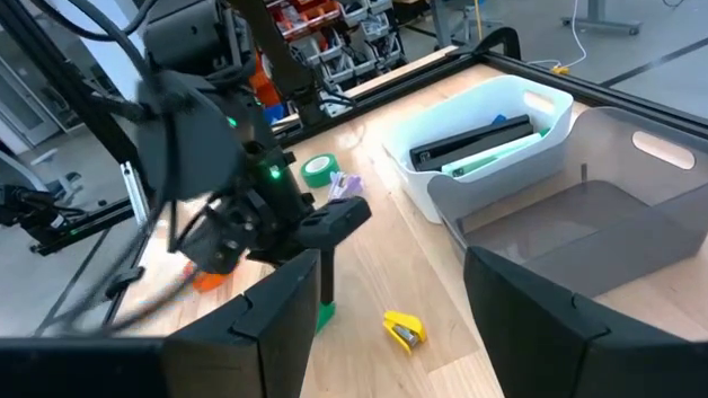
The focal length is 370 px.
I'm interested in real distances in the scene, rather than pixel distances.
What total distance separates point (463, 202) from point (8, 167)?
359.2 cm

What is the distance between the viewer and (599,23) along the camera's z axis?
2703mm

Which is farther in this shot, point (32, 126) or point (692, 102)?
point (32, 126)

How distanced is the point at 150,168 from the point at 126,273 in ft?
1.419

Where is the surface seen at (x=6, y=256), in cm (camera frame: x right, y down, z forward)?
(-319.3, 52.8, 335.3)

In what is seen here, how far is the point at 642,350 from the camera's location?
0.048 metres

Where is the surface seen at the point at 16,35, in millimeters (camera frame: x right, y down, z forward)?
(-520, -252, 564)

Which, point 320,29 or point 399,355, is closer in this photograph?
point 399,355

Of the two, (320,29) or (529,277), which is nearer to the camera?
(529,277)

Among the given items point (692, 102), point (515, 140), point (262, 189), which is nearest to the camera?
point (262, 189)

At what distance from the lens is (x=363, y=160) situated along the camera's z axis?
601 mm

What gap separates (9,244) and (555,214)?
4.852 metres

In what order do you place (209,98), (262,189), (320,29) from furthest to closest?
1. (320,29)
2. (262,189)
3. (209,98)

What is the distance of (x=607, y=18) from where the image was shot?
279.0 cm

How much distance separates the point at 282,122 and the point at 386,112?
26.3cm

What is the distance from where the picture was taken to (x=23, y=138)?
13.446 feet

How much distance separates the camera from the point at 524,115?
450mm

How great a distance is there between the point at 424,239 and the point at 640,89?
2.247 metres

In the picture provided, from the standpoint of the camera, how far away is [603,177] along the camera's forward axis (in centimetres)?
37.3

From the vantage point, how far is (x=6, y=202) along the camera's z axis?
676mm

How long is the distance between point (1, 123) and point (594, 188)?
18.094 ft

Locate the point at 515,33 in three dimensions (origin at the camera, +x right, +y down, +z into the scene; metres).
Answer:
(0.328, -0.336, 0.734)

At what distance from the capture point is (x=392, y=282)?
14.77 inches
